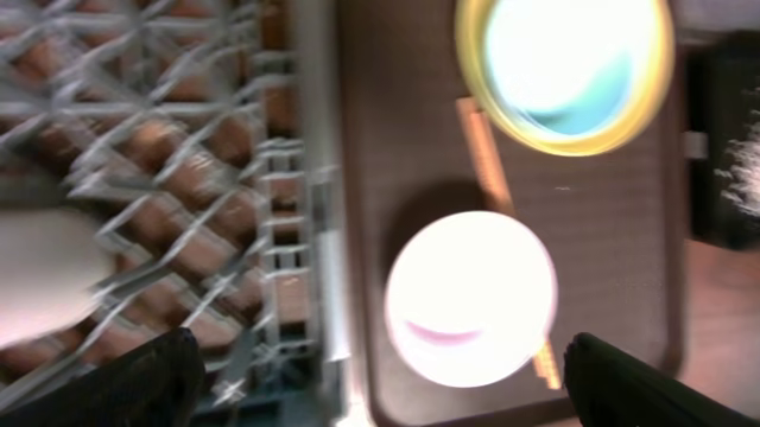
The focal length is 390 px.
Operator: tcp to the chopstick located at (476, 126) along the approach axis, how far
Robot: About 233 mm.
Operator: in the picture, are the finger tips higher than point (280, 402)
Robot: Yes.
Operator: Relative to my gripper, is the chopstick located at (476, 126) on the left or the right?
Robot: The chopstick located at (476, 126)? right.
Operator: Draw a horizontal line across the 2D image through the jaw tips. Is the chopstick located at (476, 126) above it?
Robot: Yes.
